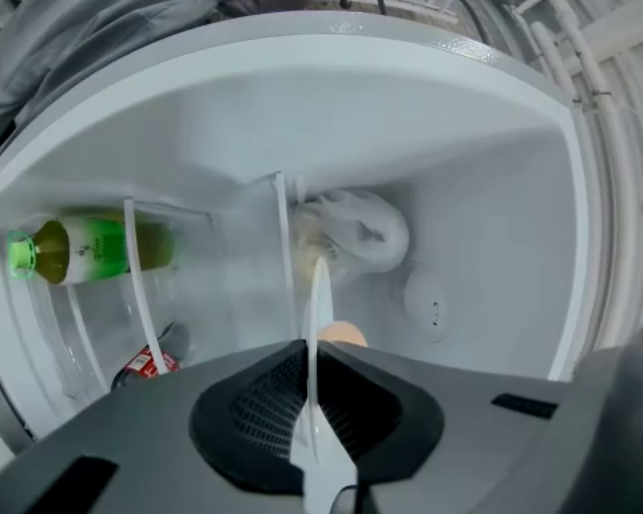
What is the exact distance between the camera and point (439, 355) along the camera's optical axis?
0.283 meters

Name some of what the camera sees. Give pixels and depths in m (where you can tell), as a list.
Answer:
- green bottle (88, 248)
- red can (141, 365): 0.280 m
- white bag (348, 230): 0.324 m
- egg (342, 334)
- plate (318, 301)

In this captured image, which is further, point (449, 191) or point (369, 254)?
point (369, 254)

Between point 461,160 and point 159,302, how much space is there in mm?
660

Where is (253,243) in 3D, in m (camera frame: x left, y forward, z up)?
(0.164, 0.469, 0.031)

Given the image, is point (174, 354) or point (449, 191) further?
point (174, 354)

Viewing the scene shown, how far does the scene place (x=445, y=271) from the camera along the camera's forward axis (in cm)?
25.6

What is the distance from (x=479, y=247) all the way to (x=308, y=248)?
287mm

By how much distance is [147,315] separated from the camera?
212 millimetres

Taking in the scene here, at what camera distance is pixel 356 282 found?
1.635ft

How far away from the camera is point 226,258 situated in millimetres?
469

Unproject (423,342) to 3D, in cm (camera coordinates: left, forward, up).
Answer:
(-17.9, 32.8, -15.3)

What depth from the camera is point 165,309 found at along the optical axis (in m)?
0.441

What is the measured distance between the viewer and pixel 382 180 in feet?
0.933

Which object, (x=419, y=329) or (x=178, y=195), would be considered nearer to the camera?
(x=178, y=195)

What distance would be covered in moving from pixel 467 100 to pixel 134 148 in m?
0.216

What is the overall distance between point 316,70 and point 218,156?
0.111 m

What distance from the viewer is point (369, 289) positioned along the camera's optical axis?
50.3cm
